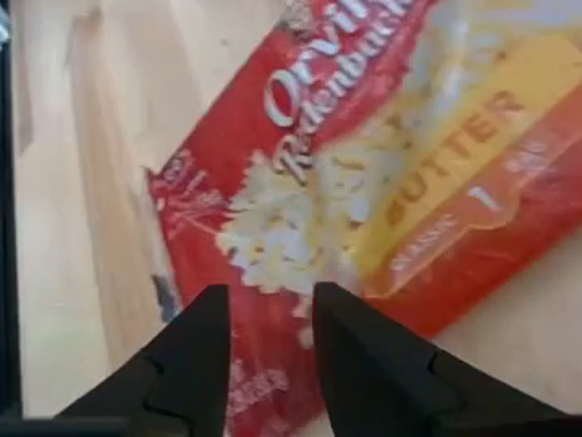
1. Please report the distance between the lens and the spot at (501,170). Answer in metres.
0.097 metres.
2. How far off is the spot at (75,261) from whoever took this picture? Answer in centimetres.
20.3 centimetres.
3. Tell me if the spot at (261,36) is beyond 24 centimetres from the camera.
No.
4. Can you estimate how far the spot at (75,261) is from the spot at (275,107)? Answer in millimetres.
116 millimetres.
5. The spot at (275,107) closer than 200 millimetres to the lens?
Yes.
